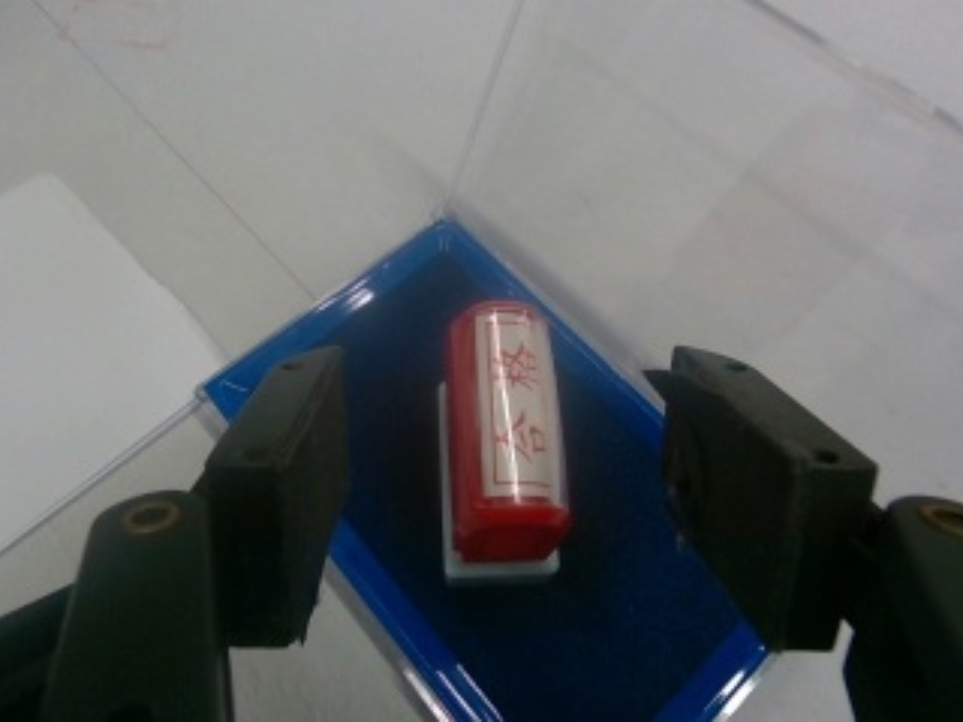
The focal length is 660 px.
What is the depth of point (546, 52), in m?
0.241
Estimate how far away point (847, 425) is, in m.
0.177
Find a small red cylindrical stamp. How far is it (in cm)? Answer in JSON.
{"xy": [513, 518], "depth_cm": 11.1}
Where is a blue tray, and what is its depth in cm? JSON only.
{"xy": [618, 642], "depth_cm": 14.0}
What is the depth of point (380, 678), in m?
0.151
